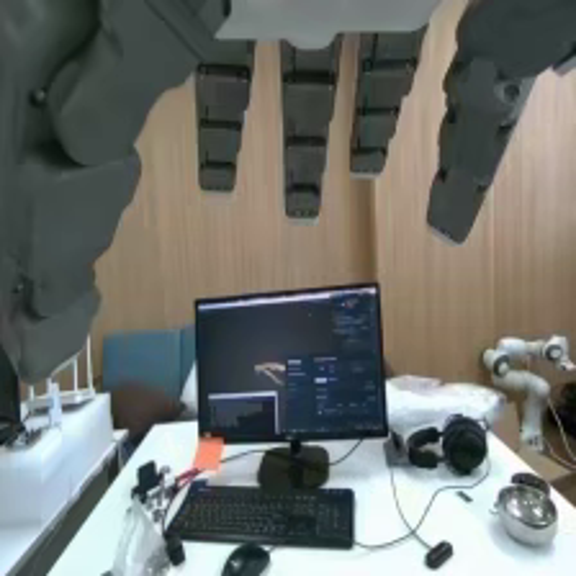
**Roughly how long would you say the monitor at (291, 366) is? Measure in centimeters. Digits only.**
52.4

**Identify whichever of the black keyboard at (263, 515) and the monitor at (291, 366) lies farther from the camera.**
monitor

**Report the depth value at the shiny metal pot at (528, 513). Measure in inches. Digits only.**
29.1

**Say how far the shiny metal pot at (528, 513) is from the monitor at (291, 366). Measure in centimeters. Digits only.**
59.8

